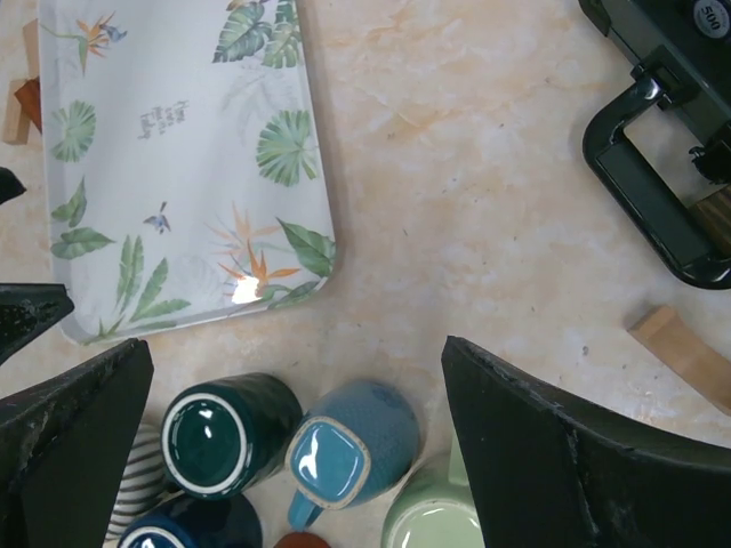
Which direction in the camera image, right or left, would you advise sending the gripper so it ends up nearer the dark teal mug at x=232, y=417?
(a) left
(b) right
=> a
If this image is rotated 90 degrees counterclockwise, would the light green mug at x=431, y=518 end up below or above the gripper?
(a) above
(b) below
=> a
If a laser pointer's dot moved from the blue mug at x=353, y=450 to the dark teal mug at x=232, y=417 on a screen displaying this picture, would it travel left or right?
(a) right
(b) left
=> b
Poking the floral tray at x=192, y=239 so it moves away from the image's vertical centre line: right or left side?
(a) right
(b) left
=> a
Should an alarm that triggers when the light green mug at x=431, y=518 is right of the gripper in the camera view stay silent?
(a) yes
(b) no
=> b
